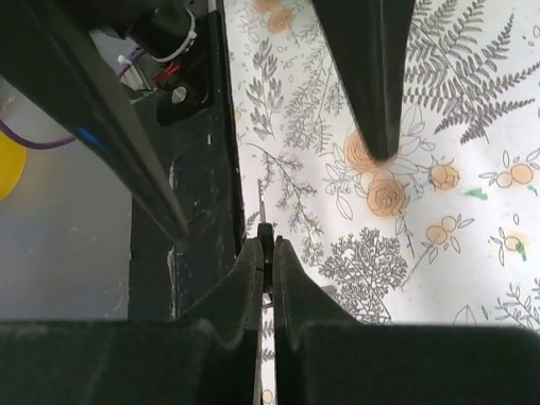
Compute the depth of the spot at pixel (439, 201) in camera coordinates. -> Roughly 26.6 cm.
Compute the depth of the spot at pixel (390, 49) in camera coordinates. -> Roughly 11.1 cm.
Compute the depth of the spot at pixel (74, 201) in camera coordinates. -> Roughly 48.2 cm.
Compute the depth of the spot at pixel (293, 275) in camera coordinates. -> Roughly 10.5 cm.
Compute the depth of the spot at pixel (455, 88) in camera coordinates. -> Roughly 28.4 cm.
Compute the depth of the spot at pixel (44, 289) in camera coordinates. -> Roughly 46.0 cm.
